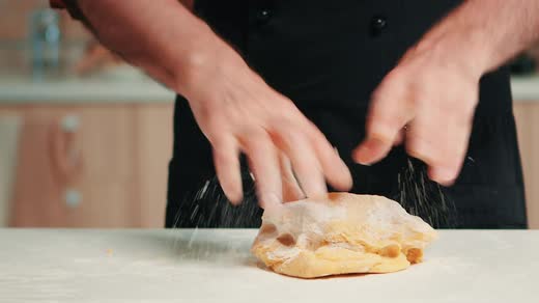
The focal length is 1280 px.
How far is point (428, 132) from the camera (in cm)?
121.1
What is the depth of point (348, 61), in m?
1.60
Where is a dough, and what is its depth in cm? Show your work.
Pixel: (341, 237)
Edges: (256, 239), (436, 235)
Size in pixels = √((436 − 256)² + (239 − 235)²) = 180 px
Physical size ≈ 17.0 cm
Depth = focal length × physical size / size in pixels = 1280 × 17.0 / 180 = 120.9 cm
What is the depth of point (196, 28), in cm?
135.2
